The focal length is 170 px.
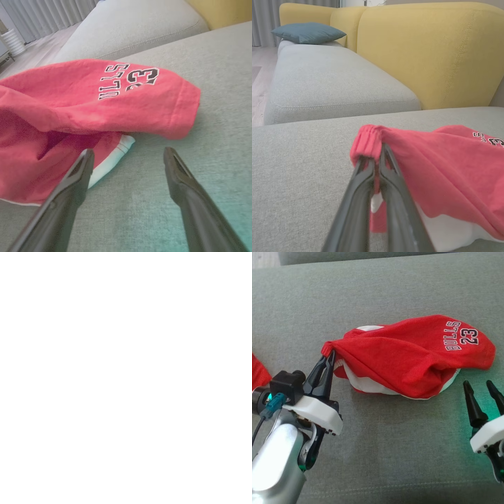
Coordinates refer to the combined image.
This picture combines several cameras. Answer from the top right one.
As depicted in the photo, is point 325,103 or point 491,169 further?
point 325,103

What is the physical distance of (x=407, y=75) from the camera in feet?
2.71

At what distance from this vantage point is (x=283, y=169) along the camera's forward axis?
0.24 meters

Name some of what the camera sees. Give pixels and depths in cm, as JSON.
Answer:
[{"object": "yellow backrest", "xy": [439, 52], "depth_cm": 63.7}, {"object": "blue pillow", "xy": [308, 33], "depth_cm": 138.5}]

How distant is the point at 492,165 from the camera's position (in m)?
0.17

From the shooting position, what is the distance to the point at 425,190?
0.11 m

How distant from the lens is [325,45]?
1339mm

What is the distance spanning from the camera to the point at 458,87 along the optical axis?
64.0 centimetres

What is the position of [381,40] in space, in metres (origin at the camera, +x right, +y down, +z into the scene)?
(0.022, -0.516, 1.050)

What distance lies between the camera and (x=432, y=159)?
0.12m

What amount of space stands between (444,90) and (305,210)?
2.031 feet

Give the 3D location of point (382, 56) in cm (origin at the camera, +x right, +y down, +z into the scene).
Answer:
(2.6, -42.5, 105.7)

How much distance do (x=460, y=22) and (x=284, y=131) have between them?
2.051 feet

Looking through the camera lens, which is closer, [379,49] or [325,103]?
[325,103]

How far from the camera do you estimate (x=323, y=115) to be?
532mm

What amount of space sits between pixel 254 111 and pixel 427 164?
128.8 cm

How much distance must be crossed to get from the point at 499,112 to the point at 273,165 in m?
0.65

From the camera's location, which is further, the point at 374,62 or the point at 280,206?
the point at 374,62
